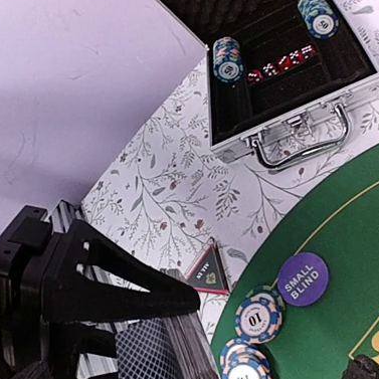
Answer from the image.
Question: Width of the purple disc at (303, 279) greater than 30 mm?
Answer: yes

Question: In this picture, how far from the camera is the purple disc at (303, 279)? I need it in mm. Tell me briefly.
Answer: Its depth is about 275 mm.

